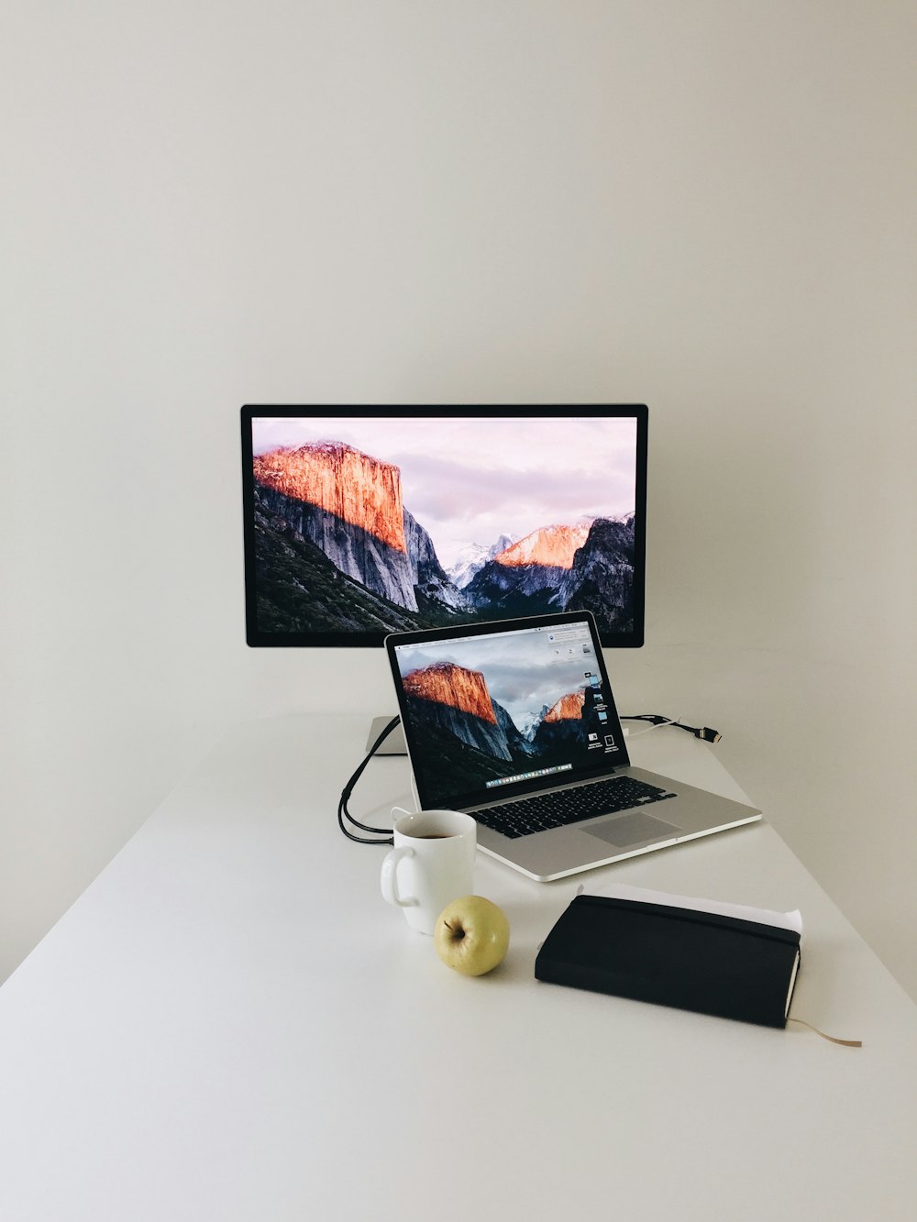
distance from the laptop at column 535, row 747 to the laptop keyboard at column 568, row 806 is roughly 0.11 m
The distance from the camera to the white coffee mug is 1.33 m.
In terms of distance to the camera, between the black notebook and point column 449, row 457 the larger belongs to point column 449, row 457.
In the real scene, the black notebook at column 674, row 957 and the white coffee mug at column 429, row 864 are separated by 0.23 m, point to point.
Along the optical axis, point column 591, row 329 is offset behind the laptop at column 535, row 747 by 0.31 m.
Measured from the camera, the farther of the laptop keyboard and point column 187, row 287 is point column 187, row 287.
